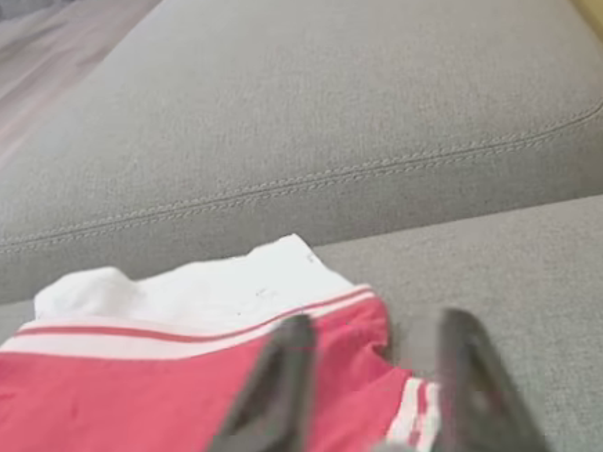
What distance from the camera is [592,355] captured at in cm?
19.7

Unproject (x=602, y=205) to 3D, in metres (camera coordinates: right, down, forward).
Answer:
(0.127, -0.009, 0.278)

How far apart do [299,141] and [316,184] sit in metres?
0.039

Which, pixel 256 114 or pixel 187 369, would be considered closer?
pixel 187 369

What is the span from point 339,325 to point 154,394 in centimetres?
6.9

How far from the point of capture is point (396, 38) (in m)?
0.563

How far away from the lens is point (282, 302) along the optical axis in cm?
25.5

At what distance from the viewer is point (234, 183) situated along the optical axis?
19.14 inches

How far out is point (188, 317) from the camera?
271mm

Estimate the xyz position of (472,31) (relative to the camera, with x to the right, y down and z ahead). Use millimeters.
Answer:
(137, -156, 548)

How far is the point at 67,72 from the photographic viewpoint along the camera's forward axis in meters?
2.425

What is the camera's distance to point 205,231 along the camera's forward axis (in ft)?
1.590

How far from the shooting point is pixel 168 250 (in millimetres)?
492

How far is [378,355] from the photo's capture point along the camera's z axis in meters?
0.213

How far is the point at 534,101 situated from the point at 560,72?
0.043 m

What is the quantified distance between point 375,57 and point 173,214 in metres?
0.200

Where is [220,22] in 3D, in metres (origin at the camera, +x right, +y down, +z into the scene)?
(-0.082, -0.210, 0.741)

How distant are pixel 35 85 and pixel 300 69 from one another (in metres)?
2.047

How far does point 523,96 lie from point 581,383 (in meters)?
0.309
